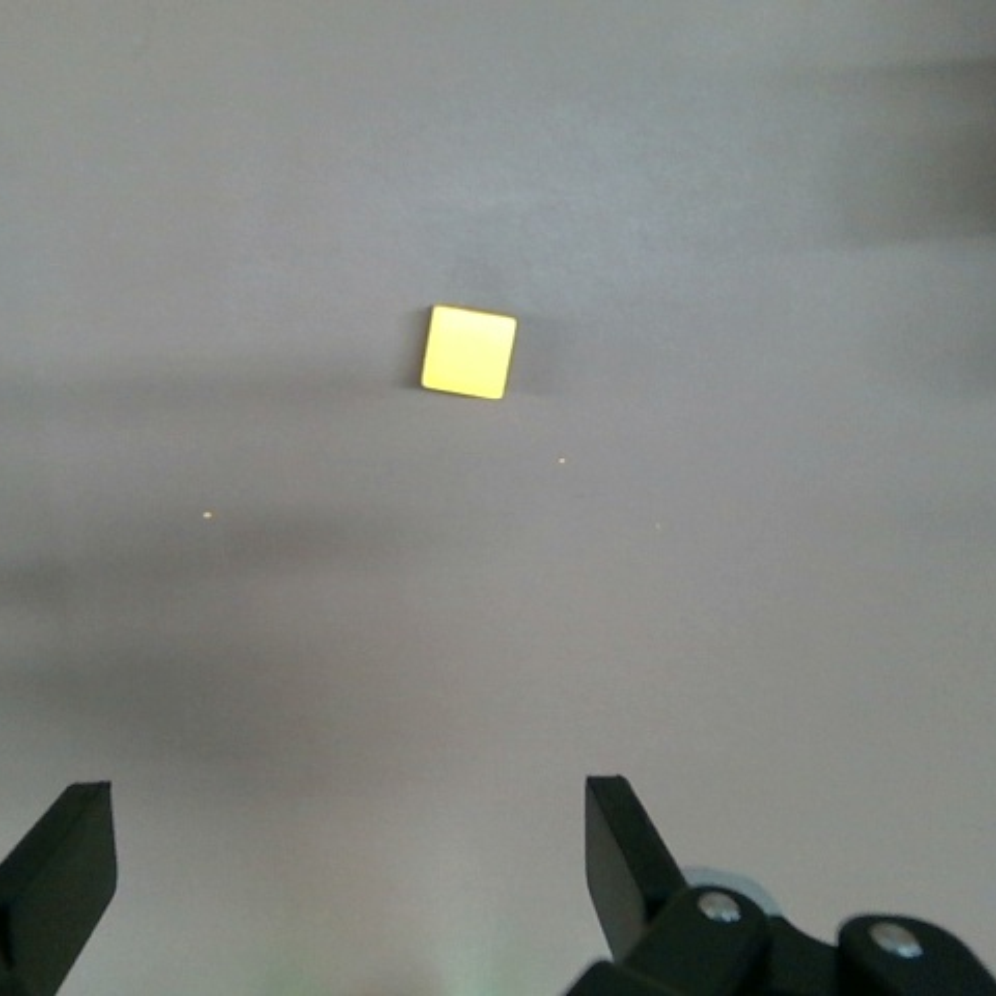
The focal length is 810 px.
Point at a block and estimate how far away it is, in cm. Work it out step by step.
Location: (472, 349)
Opposite edges: (419, 345), (513, 359)
Size in pixels = √((513 - 419)² + (359 - 345)²) = 95 px
Physical size ≈ 5.8 cm
Distance = focal length · physical size / size in pixels = 810 · 5.8 / 95 = 49.5 cm
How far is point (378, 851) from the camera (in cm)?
63.0
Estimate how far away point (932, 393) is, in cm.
52.2
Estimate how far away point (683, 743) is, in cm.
59.7
